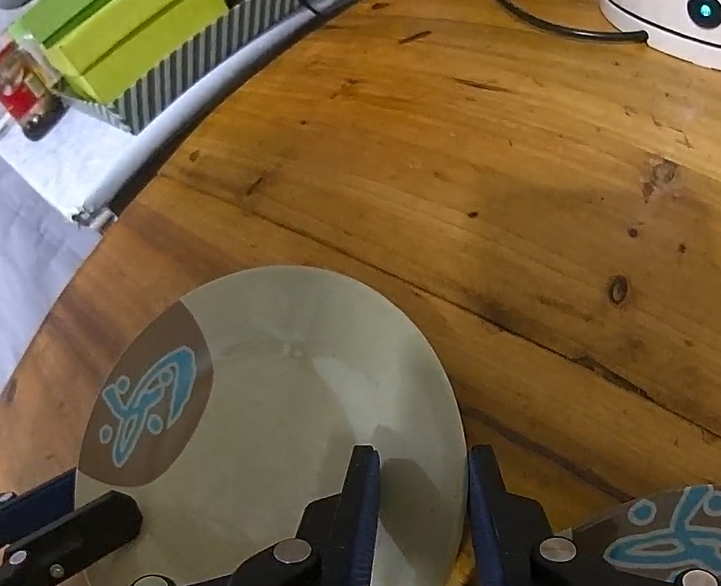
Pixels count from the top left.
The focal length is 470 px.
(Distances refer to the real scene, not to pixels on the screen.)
Q1. If I drew a straight line from the spot at (212, 163) to the spot at (50, 213), how long would it be?
A1. The distance is about 88.9 cm.

Q2. Let me know the depth of the spot at (279, 77).
A2. 29.7 cm.

Q3. What depth does the camera see the spot at (304, 17) at?
A3. Estimated at 39.5 cm.

